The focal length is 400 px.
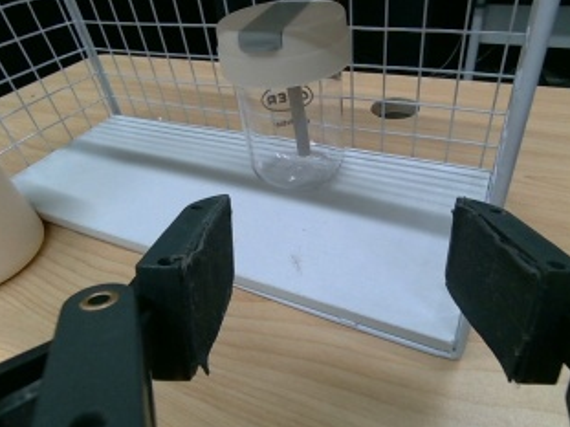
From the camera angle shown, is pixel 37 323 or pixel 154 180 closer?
pixel 37 323

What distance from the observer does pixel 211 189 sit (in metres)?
0.311

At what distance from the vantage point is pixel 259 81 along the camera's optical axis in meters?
0.229

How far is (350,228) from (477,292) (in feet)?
0.549

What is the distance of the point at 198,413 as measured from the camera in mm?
197

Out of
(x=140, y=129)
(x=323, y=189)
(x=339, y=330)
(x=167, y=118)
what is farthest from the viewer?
(x=167, y=118)

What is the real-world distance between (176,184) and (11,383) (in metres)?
0.268

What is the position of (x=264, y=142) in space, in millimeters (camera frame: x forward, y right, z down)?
(264, -13, -47)

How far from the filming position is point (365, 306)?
20.9 centimetres

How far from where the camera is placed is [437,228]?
0.800 ft

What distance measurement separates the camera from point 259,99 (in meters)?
0.242

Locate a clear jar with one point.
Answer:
[292,110]

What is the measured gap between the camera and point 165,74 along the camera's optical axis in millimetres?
576

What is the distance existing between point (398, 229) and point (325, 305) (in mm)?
71

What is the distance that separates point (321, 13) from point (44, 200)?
0.864ft

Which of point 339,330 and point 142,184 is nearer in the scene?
point 339,330

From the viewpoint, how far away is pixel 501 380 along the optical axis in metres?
0.184

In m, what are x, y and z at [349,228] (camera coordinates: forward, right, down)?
(0.255, 0.042, 0.009)
